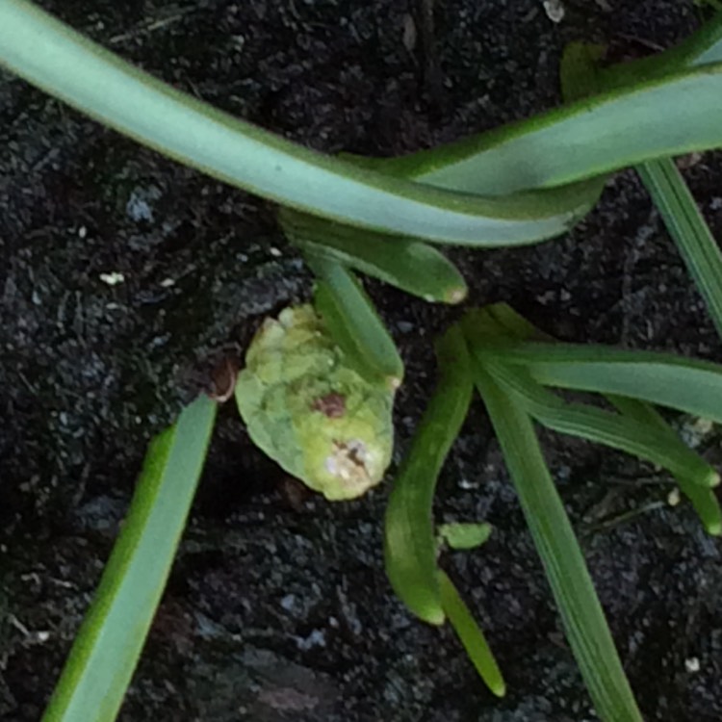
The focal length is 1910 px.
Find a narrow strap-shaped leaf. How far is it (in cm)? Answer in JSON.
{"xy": [422, 485], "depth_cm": 23.4}
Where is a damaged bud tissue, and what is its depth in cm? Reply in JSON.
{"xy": [314, 407], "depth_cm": 23.6}
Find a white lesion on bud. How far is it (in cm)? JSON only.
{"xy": [349, 462], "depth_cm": 23.8}
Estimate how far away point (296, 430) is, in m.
0.237
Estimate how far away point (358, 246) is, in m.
0.229
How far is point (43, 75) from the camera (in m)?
0.201
